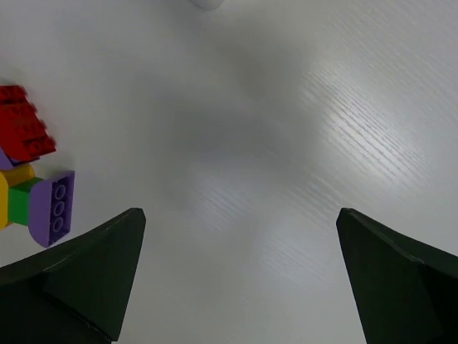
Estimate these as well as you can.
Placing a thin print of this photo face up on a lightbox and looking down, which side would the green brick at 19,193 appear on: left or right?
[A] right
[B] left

B

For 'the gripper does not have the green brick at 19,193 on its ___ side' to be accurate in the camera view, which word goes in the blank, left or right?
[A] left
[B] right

B

